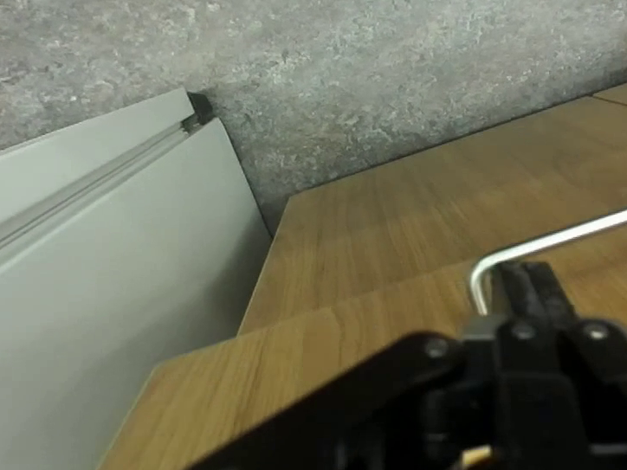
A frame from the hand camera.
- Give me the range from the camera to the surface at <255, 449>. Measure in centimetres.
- 9.6 cm
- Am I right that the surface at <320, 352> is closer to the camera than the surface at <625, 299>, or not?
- no
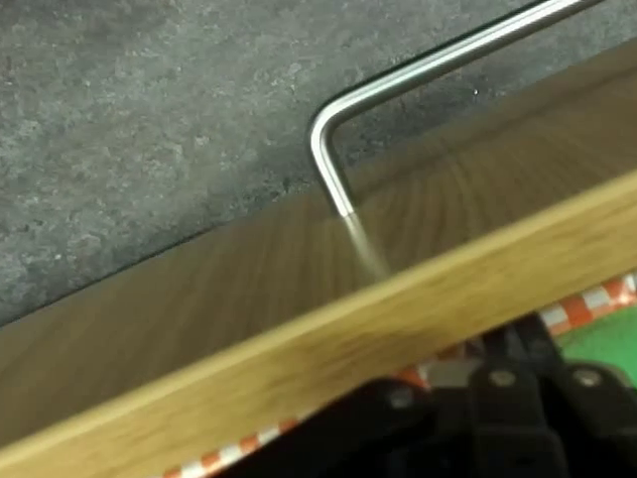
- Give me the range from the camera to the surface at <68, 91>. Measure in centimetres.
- 98.1 cm
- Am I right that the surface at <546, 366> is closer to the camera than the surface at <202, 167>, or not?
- yes
